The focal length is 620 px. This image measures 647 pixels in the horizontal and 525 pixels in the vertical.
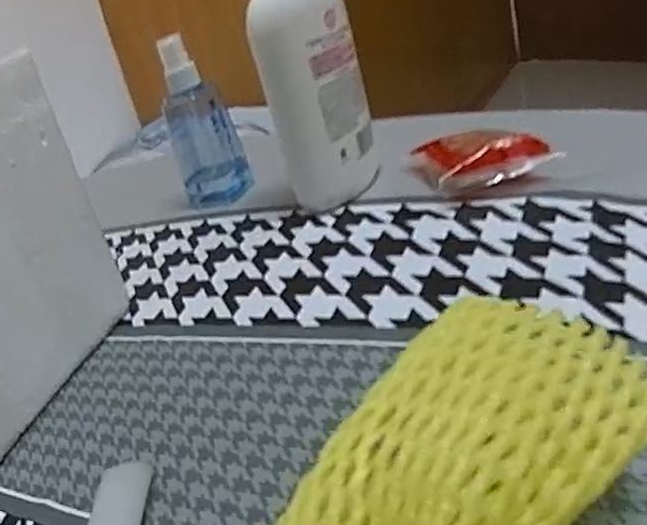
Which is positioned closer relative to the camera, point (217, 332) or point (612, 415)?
point (612, 415)

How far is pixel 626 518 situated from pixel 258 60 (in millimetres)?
293

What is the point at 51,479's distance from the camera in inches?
9.25

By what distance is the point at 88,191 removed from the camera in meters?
0.613

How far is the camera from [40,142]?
28.4cm

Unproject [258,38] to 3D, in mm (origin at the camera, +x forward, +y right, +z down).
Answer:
(327, -40, -126)

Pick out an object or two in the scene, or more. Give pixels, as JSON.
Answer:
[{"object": "yellow foam net", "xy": [469, 464]}]

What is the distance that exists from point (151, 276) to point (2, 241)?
4.69 inches

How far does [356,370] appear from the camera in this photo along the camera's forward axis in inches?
9.31

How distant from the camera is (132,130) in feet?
5.680

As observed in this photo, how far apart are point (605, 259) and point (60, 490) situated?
0.841 ft

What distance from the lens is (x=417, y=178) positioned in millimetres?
381

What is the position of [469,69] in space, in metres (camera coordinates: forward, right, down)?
(2.672, 0.619, -0.906)

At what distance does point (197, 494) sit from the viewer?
8.01 inches

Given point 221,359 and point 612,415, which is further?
point 221,359

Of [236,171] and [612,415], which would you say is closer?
[612,415]

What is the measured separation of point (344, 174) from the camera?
1.211 feet

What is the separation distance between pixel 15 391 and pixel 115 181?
371 mm
